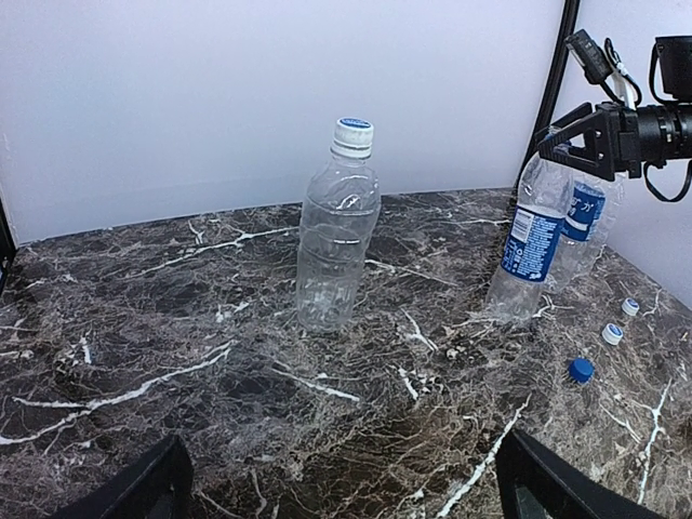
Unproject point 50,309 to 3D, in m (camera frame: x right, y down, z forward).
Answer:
(-0.327, 0.056, 0.334)

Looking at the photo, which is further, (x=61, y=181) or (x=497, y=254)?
(x=497, y=254)

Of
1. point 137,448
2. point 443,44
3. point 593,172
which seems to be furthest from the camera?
point 443,44

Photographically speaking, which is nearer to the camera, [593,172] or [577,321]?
[593,172]

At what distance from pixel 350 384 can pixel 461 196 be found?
570 millimetres

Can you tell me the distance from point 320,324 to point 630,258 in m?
0.814

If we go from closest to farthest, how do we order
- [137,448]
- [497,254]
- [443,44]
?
[137,448] → [497,254] → [443,44]

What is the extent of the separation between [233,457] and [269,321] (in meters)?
0.159

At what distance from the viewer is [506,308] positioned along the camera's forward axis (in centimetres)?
42.9

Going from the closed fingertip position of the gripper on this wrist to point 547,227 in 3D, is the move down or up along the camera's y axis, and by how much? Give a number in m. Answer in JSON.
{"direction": "up", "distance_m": 0.090}

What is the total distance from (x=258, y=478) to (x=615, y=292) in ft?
2.104

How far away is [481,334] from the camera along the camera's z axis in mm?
409

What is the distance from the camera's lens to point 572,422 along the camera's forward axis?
0.306 meters

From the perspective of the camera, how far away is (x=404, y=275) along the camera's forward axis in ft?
1.603

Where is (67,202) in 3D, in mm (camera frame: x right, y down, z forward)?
(-416, -90, 464)

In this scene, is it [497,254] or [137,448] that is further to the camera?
[497,254]

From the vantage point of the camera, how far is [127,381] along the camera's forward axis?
288 mm

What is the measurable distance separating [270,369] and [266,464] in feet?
0.319

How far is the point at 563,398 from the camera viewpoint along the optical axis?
333mm

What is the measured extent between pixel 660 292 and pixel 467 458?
2.083ft

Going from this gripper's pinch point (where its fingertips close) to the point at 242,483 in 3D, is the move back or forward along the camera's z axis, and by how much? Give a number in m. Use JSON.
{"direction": "forward", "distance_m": 0.141}

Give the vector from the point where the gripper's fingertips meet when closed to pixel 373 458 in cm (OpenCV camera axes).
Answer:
(2.7, 10.4, 17.4)

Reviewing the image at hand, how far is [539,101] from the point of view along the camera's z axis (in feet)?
2.699

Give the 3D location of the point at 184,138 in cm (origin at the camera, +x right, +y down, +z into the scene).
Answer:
(-23.1, -18.5, 51.0)

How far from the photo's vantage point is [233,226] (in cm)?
53.5

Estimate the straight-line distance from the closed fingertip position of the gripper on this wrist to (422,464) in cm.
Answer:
21.7

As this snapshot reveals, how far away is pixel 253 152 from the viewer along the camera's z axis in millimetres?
577
